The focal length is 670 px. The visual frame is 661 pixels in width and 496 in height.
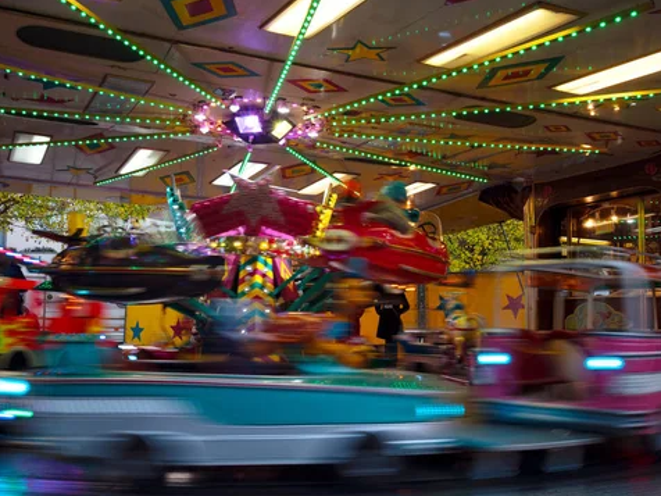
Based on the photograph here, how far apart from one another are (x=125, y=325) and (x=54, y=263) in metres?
8.51

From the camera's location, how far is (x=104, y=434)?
12.6 ft

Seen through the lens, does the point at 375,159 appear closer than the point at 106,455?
No

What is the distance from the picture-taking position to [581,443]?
4608 millimetres

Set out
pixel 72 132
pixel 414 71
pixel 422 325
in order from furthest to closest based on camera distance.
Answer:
pixel 422 325, pixel 72 132, pixel 414 71

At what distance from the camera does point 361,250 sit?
188 inches

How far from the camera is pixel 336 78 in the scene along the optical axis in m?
8.55

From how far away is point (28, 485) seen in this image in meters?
4.08

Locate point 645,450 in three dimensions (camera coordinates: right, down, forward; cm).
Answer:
(259, 168, 563)

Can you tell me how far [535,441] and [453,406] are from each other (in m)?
0.64

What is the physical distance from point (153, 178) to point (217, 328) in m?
9.63

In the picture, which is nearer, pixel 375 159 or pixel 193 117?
pixel 193 117

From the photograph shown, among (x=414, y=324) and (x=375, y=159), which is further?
(x=414, y=324)

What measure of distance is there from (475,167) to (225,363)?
9707 millimetres

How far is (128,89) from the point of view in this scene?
890 centimetres

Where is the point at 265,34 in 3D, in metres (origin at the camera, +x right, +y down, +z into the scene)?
(-0.70, -2.30, 7.22)

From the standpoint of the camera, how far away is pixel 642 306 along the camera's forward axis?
17.1ft

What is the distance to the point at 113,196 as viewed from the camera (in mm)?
15463

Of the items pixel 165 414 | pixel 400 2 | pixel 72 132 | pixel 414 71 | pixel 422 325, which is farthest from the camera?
pixel 422 325

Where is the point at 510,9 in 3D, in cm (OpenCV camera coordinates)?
(176, -234, 665)

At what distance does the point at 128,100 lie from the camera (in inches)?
362

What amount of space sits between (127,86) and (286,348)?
5.66m

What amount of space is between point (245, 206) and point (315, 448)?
267 cm
